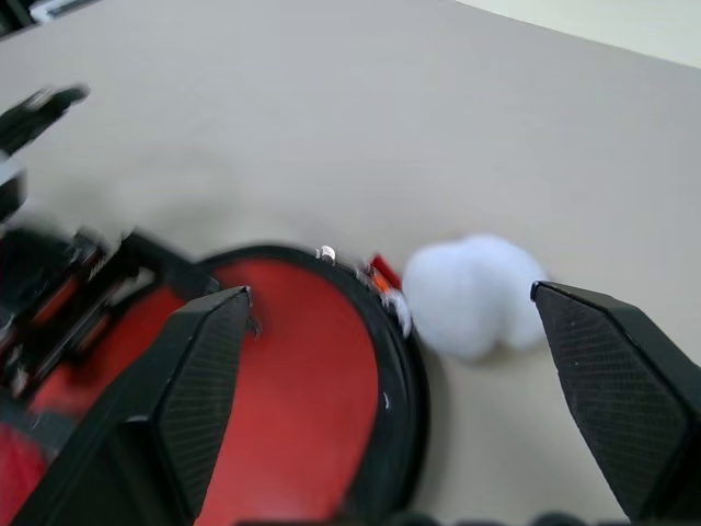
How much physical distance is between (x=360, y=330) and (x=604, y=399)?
132mm

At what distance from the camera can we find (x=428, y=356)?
212mm

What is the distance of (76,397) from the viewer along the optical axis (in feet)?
0.646

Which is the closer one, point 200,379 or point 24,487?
point 200,379

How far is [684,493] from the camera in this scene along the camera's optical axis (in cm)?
6.1

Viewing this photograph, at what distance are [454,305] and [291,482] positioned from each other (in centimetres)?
10.1

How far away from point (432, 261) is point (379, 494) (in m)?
0.099

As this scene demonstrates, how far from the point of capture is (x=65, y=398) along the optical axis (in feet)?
0.645

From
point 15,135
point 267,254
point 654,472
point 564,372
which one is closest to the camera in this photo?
point 654,472

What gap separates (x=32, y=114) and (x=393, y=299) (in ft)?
0.551

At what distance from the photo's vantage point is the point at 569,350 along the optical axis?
0.292ft

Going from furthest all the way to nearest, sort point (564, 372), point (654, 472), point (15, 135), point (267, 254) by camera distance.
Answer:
point (267, 254)
point (15, 135)
point (564, 372)
point (654, 472)

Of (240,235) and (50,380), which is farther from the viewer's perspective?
(240,235)

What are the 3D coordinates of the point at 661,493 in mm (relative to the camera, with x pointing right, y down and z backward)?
(47, 34, -63)

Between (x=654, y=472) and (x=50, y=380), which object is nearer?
(x=654, y=472)

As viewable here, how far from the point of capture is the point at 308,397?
193mm

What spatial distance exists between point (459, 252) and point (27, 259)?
0.186 m

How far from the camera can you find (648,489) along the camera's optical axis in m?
0.065

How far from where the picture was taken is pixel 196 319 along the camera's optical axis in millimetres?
77

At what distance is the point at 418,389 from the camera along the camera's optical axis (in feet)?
0.602

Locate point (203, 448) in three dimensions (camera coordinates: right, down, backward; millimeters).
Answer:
(-24, 32, -73)

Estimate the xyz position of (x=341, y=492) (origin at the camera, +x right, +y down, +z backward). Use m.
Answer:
(-0.001, 0.090, -0.168)

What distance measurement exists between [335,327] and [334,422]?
44mm
